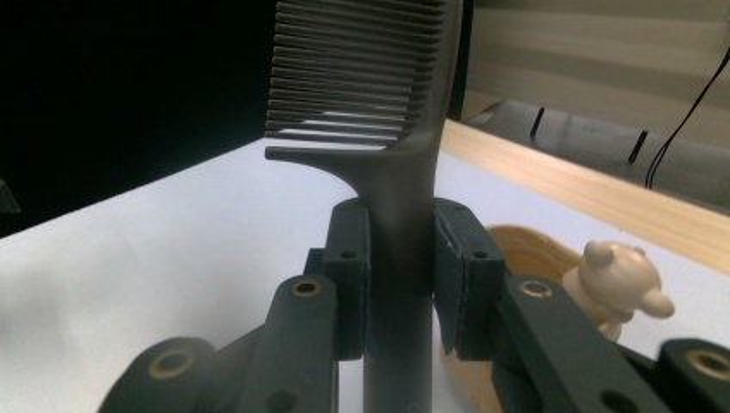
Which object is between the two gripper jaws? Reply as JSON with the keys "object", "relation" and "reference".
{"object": "comb", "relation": "between", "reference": "gripper jaws"}

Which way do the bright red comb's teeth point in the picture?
Left, but the comb is dark grey.

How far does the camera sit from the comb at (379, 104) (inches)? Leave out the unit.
3

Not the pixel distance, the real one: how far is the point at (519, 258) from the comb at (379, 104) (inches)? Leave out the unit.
6

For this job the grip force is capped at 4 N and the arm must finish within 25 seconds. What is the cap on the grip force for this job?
The grip force is capped at 4 N.

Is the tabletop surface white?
Yes, the tabletop surface is white.

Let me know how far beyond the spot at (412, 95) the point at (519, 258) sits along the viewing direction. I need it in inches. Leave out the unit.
5

